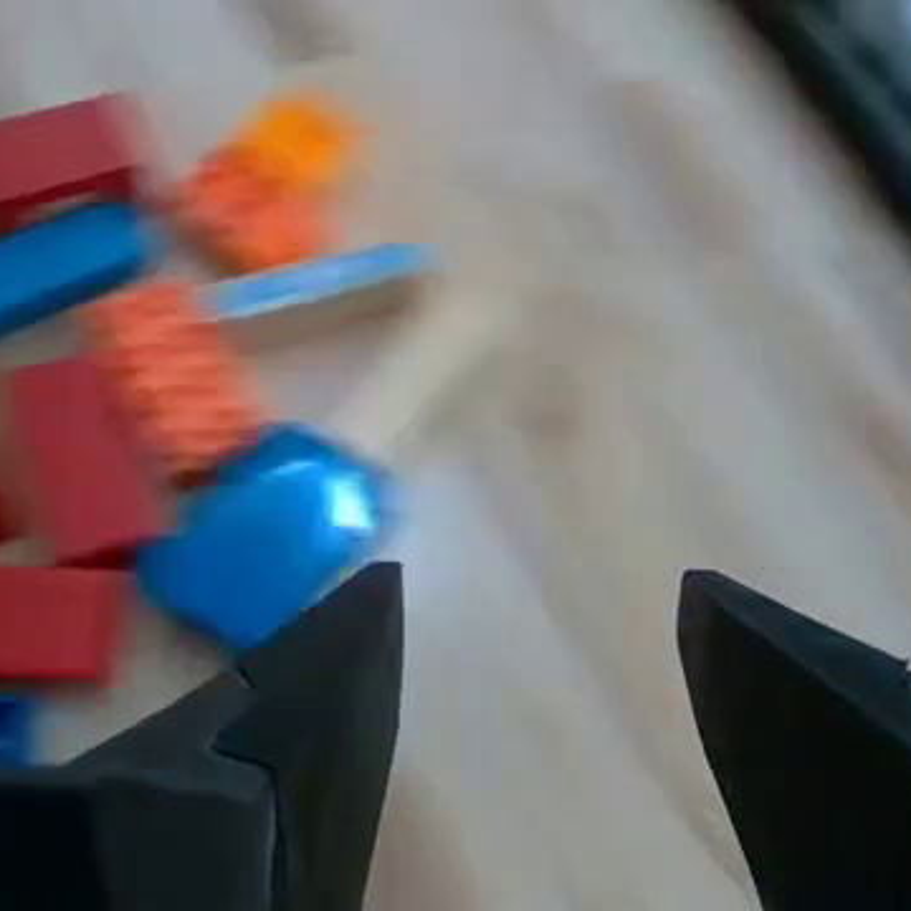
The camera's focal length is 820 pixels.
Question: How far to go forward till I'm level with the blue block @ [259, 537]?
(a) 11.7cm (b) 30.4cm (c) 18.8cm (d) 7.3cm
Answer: a

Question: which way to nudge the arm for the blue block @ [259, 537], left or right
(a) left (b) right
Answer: a

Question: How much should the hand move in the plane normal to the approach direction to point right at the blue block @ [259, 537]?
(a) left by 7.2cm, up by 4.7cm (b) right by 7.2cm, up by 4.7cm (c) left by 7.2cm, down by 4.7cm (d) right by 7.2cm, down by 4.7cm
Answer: c

